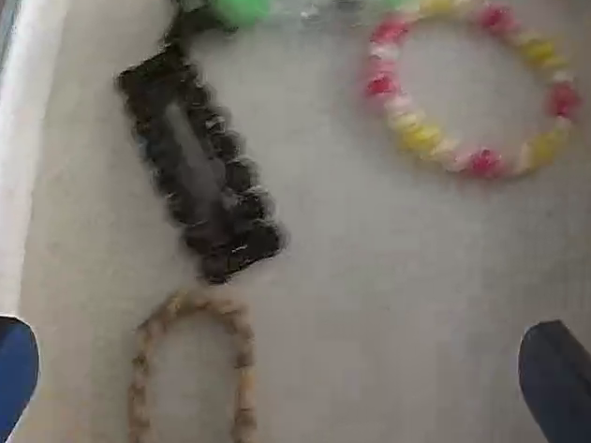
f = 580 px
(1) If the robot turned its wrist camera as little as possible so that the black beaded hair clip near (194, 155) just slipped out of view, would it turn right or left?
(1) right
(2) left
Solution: (1)
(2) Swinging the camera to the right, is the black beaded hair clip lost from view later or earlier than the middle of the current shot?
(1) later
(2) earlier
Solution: (2)
